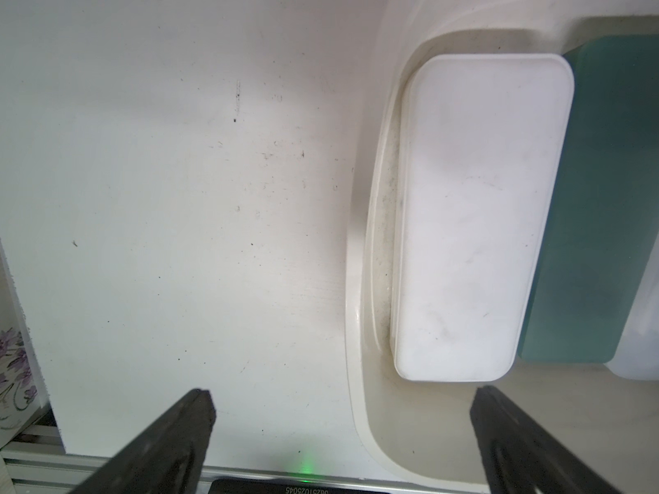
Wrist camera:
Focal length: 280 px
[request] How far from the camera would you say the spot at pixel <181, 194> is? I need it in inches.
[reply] Depth: 8.1 inches.
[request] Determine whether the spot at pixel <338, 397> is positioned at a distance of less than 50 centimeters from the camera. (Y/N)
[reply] Y
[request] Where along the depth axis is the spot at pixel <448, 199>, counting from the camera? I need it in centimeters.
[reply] That's 15.6 centimeters.
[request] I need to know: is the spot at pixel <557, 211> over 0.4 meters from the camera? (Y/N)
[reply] N
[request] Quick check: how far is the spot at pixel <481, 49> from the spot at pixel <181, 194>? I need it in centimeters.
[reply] Best guess: 21.7 centimeters.
